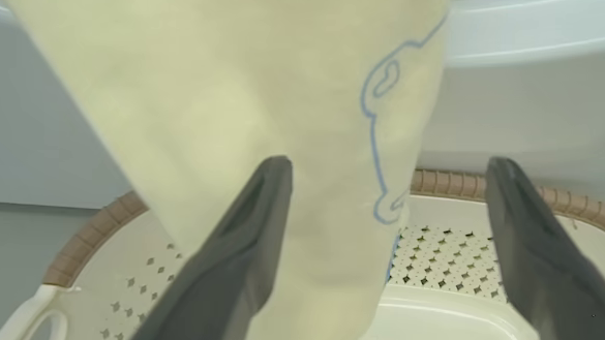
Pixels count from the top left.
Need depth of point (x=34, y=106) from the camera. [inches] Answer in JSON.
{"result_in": 8.8}
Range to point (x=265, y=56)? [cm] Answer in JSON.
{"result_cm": 11.9}
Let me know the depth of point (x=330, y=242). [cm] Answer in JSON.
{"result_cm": 16.1}
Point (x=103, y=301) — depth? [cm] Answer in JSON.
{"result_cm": 26.8}
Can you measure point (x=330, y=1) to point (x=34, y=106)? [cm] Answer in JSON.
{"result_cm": 16.4}
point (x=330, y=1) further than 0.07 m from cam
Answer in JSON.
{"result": true}
